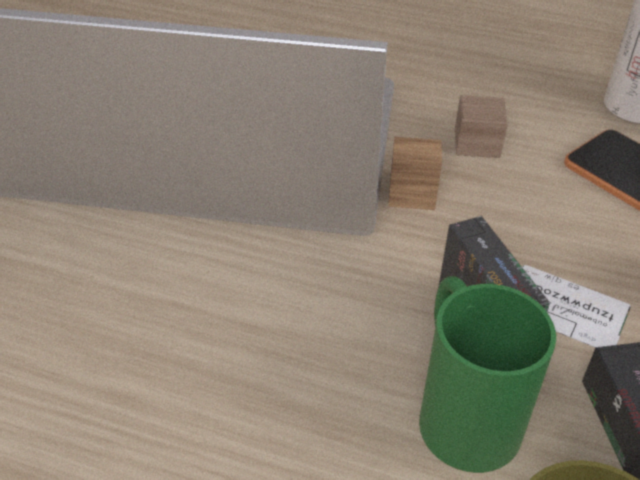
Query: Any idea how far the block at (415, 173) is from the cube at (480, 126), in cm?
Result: 9.6 centimeters
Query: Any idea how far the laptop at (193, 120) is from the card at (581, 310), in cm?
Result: 32.1 centimeters
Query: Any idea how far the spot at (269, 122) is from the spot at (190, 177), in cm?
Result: 10.2 centimeters
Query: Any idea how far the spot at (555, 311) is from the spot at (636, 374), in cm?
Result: 9.9 centimeters
